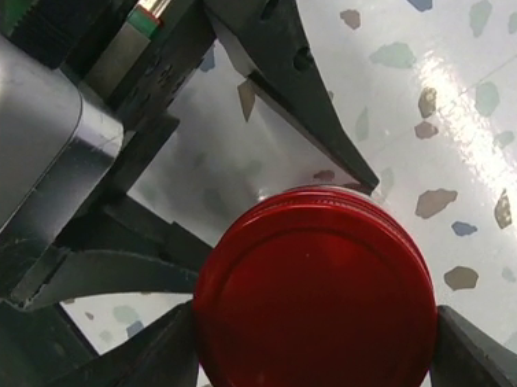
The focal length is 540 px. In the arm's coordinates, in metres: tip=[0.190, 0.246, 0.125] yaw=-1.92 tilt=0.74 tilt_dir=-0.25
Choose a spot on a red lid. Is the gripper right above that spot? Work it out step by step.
Red lid: pixel (316, 306)
Going straight down, the gripper lands at: (314, 317)
Gap right in the picture ≈ 0.002 m
Gap up in the picture ≈ 0.007 m
Picture right, in the arm's axes = (cos(yaw), sin(yaw)) = (cos(-1.92), sin(-1.92)) = (-0.342, -0.940)
Picture up, in the arm's axes = (-sin(yaw), cos(yaw)) = (0.940, -0.342)
Move = gap right × picture right + gap up × picture up = 0.002 × (-0.342, -0.940) + 0.007 × (0.940, -0.342) = (0.006, -0.004) m
New position = tip + move = (0.190, 0.246) + (0.006, -0.004) = (0.196, 0.242) m
Length of the move = √(0.006² + (-0.004)²) = 0.007 m
Lined up (within 0.02 m)? 0.007 < 0.02, so yes
